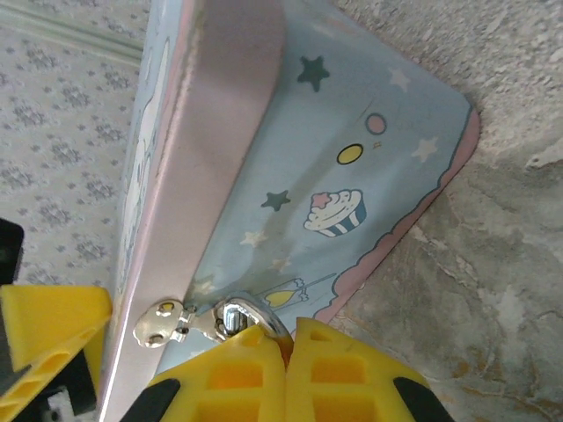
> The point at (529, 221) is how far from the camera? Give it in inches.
approximately 3.0 in
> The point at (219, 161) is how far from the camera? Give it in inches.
approximately 2.6 in
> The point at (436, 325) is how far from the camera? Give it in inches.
approximately 3.6 in
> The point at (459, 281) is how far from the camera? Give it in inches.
approximately 3.5 in
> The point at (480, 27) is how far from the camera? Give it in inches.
approximately 3.6 in
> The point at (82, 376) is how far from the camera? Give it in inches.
approximately 8.2 in
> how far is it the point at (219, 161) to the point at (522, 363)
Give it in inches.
approximately 3.0 in
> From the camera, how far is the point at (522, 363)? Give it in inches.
approximately 2.9 in
